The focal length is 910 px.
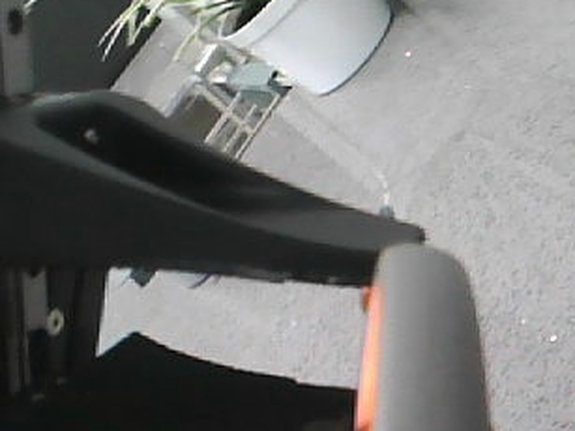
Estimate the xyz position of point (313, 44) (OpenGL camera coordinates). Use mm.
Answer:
(30, 193, -1041)

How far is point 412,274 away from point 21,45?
0.102 m

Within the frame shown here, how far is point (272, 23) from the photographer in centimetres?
102.1

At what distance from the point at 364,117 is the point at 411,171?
179 millimetres

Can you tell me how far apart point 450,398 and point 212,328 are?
2.813ft

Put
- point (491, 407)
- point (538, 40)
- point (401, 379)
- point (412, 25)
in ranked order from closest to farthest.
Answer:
point (401, 379) → point (491, 407) → point (538, 40) → point (412, 25)

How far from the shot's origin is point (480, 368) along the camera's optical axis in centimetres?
9.5

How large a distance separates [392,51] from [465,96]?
0.232m

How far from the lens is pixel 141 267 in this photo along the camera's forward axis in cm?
15.9

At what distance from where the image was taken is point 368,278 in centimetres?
15.5

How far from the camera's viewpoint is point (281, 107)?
120.3 centimetres

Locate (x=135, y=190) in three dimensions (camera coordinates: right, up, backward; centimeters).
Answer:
(-2.5, 0.4, -15.6)

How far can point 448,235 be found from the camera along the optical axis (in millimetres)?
679

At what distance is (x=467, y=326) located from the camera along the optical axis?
0.322ft

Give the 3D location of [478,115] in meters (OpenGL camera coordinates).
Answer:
(0.161, 0.085, -0.764)

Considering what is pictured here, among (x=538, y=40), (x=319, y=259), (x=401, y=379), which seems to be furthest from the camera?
(x=538, y=40)

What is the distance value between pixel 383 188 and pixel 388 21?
33.8 cm

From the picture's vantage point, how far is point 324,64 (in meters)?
1.058

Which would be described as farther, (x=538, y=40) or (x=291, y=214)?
(x=538, y=40)

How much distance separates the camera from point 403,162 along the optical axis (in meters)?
0.817

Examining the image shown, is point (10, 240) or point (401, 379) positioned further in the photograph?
point (10, 240)

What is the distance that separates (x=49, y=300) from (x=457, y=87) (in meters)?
0.688

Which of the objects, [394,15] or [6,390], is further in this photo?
[394,15]
